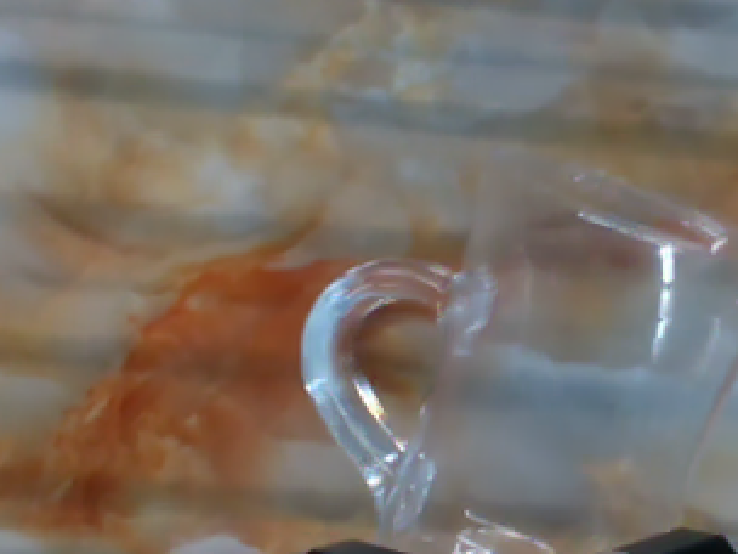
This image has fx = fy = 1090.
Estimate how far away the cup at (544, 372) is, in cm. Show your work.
Real span ≈ 12.0 cm
Opposite edges: (349, 275), (698, 450)
Span in the image = √((698 − 349)² + (450 − 275)²) = 390 px
Distance = focal length × real span ÷ span in the image = 1090 × 12.0 ÷ 390 = 33.5 cm
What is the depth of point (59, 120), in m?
0.331
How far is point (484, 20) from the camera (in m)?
0.342
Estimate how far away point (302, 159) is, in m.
0.335
